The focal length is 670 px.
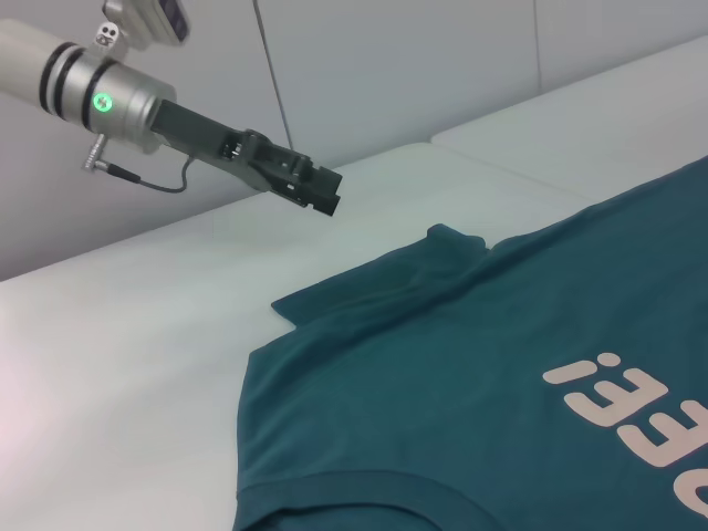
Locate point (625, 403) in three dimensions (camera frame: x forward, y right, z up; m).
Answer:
(0.394, 0.154, -0.079)

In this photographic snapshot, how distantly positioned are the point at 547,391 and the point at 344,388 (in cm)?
13.3

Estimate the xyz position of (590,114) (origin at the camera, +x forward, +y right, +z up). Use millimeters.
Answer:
(862, 293, 196)

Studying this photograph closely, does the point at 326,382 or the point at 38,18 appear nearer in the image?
the point at 326,382

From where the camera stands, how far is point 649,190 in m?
0.635

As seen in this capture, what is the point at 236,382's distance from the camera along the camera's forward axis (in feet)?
1.634

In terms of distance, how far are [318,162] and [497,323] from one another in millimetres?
475

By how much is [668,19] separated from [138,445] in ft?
3.256

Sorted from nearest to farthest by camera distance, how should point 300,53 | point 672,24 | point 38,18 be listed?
point 38,18 < point 300,53 < point 672,24

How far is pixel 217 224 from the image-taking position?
0.795m

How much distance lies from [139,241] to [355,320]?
1.233ft

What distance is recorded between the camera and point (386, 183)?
0.801 meters

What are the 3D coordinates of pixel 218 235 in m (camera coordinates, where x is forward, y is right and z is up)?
(0.763, -0.161, 0.037)

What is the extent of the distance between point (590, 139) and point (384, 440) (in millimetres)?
520

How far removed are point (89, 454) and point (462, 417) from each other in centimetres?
25.3

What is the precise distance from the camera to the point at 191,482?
0.412 meters

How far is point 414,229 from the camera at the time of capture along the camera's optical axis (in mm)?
668

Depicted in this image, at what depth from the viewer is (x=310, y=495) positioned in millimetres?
379

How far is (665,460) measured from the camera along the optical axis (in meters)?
0.351

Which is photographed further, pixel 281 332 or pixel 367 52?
pixel 367 52

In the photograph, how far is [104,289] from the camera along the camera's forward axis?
69.3cm

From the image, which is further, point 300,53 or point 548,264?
point 300,53

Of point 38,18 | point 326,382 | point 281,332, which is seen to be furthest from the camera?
point 38,18
